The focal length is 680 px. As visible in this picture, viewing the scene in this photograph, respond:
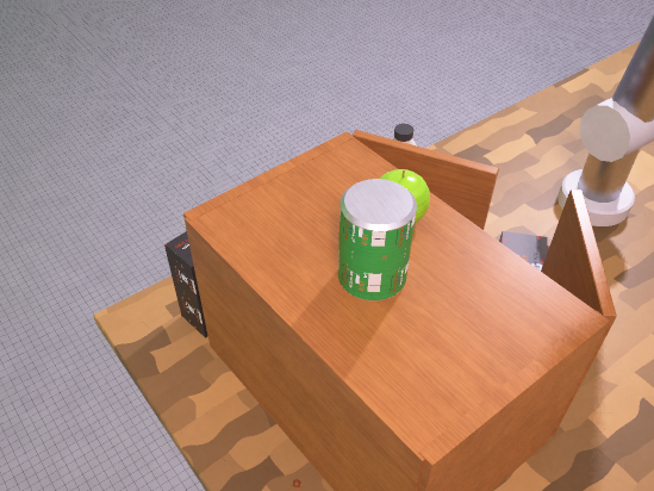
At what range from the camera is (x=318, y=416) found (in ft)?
2.452

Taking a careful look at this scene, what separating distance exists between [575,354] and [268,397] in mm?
382

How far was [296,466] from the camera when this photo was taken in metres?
0.851

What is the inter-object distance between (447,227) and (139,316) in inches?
19.59

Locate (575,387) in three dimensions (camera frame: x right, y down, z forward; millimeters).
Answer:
(293, 168, 800)

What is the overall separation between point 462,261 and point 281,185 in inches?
9.55

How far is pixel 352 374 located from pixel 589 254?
0.313 m

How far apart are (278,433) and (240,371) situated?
9.9 cm

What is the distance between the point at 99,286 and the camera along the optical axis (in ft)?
6.671

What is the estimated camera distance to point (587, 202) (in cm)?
115.7

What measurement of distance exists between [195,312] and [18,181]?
170.3 cm

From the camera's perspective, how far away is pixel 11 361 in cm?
183.7

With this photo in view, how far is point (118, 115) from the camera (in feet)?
8.714

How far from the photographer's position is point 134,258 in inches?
83.39

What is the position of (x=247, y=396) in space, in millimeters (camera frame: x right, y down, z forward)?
(-110, 208, 923)

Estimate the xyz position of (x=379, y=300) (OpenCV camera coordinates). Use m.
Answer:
(0.055, 0.058, 0.714)

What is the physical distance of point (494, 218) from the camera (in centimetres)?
117.7

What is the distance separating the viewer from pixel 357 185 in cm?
67.5
